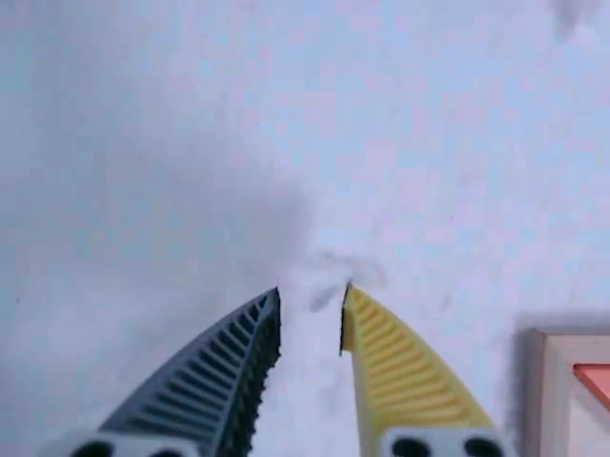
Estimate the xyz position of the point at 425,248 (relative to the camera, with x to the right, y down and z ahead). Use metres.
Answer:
(0.041, 0.007, 0.145)

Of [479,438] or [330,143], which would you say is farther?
[330,143]

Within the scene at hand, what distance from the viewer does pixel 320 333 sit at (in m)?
0.146

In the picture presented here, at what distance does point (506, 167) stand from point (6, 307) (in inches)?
6.82

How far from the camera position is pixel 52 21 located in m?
0.138

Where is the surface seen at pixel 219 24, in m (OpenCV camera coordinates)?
(-0.027, -0.066, 0.139)

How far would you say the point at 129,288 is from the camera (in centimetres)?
14.4

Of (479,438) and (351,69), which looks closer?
(479,438)

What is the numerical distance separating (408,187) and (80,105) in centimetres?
11.0

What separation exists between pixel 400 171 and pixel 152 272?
0.089 metres

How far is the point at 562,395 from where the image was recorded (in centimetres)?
14.2

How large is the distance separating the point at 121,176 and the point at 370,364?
0.099 metres

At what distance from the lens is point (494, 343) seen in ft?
0.485

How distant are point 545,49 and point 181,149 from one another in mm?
124

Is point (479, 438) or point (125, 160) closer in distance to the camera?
point (479, 438)

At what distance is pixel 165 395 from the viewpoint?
0.086 meters

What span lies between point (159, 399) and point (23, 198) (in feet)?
0.311

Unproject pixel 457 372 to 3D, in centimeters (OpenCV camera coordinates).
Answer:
(5.2, 4.9, 14.8)

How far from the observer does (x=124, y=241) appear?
0.143 metres

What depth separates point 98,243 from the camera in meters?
0.143

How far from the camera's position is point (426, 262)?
14.5 centimetres
